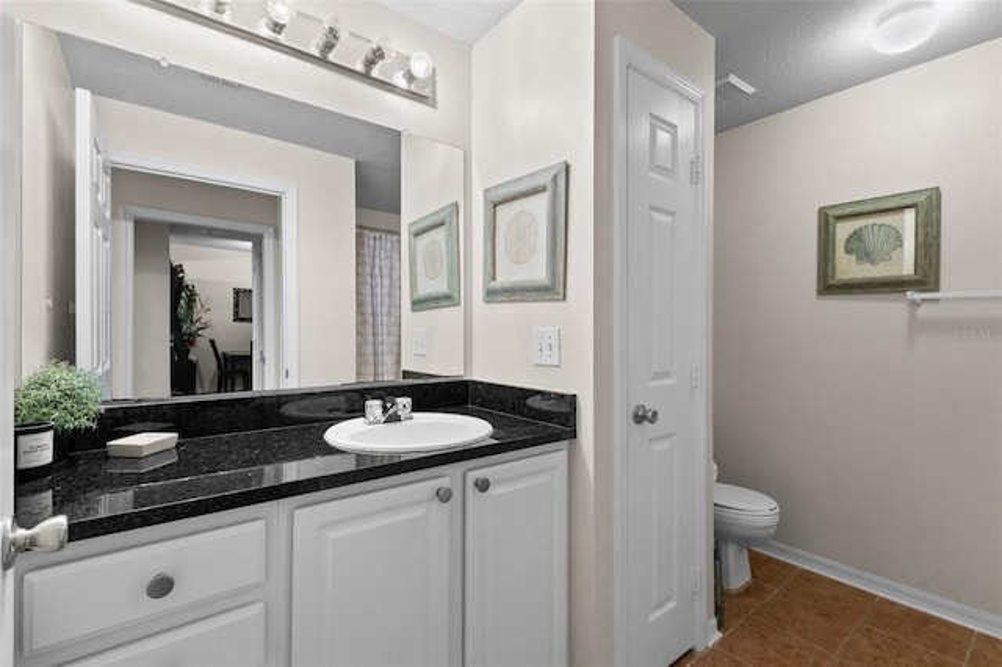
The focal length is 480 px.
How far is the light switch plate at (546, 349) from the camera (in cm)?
159.7
